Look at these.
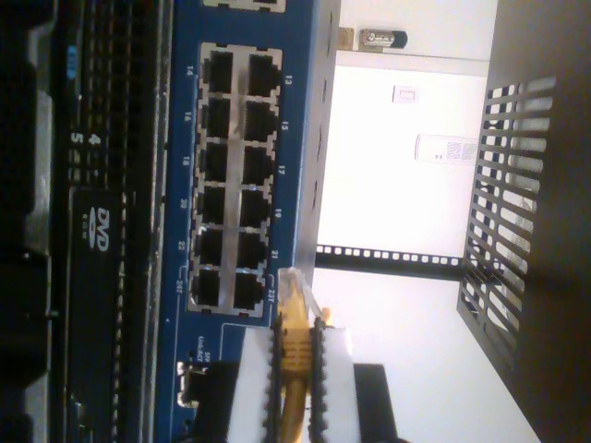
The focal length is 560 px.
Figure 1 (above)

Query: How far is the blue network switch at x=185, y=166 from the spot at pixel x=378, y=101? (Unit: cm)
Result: About 239.8cm apart.
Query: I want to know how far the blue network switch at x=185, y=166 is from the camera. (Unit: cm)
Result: Its depth is about 17.7cm.
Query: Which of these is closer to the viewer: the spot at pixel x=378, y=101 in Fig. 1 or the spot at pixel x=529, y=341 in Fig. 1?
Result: The spot at pixel x=529, y=341 in Fig. 1 is nearer the lens.
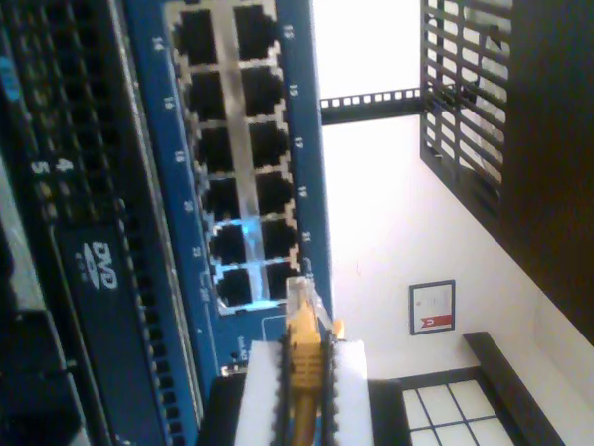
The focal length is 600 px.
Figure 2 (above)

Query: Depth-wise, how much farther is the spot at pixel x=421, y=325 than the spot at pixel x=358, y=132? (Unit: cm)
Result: 101.5cm behind.
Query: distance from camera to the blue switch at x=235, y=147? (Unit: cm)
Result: The blue switch at x=235, y=147 sits about 15.5cm away.
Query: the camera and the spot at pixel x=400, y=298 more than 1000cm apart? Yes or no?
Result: no
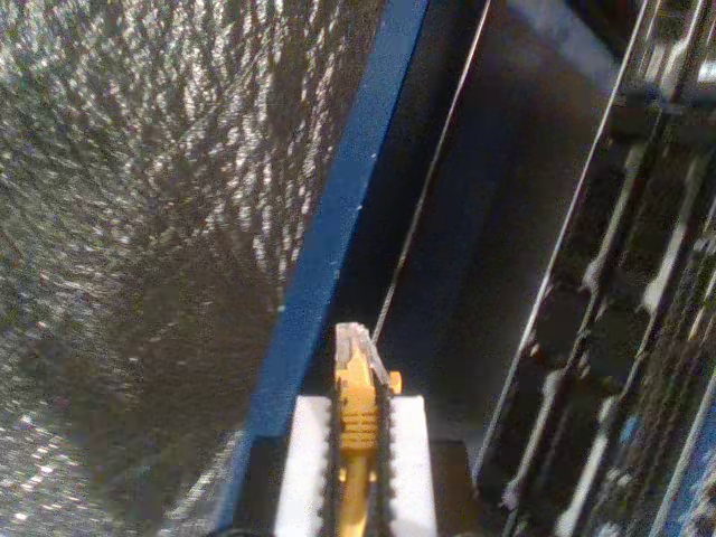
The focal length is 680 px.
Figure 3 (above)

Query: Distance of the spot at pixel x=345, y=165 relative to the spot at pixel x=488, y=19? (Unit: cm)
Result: Around 13.2cm.
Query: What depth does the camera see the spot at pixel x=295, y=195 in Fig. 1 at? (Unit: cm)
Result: 17.7cm, roughly.
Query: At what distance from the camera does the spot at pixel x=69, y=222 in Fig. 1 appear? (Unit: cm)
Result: I'd estimate 17.2cm.
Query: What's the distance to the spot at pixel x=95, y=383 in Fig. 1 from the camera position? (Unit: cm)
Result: It's roughly 18.0cm from the lens.
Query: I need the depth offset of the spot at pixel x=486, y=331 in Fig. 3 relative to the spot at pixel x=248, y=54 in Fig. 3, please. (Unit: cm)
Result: Roughly 9.7cm farther from the camera.
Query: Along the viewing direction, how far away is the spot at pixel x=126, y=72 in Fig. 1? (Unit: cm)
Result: It's 16.4cm away.
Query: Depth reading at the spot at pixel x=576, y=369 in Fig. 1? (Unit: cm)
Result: I'd say 30.7cm.
